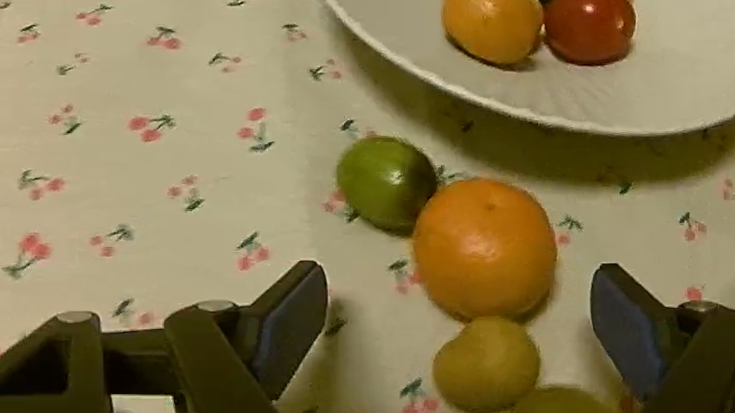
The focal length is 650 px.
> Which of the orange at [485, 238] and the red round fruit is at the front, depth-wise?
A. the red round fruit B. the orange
B.
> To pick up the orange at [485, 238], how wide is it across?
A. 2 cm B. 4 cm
B.
